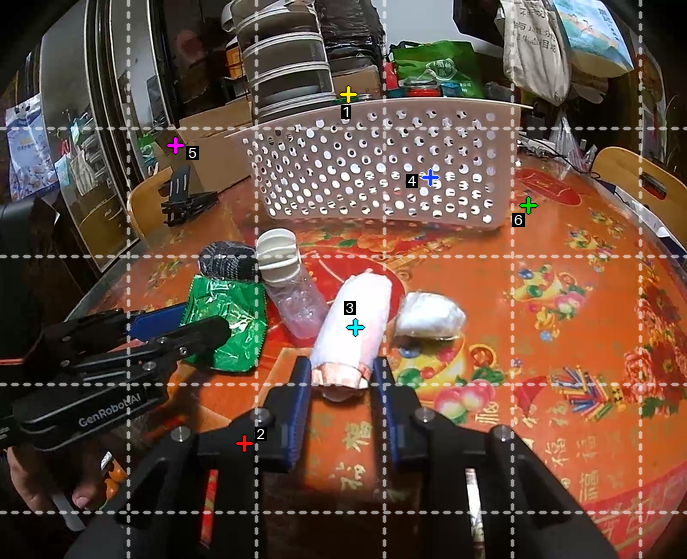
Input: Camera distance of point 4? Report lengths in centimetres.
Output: 19.5 centimeters
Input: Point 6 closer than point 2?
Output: nope
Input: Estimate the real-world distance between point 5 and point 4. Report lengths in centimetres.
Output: 54.4 centimeters
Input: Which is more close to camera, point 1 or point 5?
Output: point 5
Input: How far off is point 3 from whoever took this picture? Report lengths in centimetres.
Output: 13.0 centimeters
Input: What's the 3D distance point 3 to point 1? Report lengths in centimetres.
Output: 110.9 centimeters
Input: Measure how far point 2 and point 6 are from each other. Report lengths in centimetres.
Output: 36.0 centimeters
